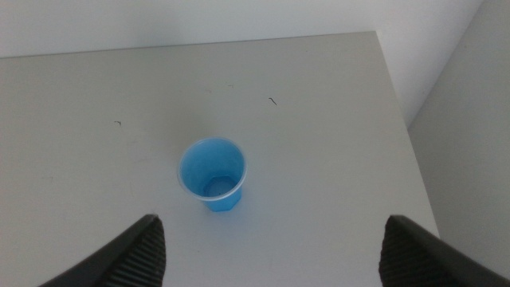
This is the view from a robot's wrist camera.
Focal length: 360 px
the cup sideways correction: left 6.1 cm
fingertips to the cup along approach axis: 29.5 cm
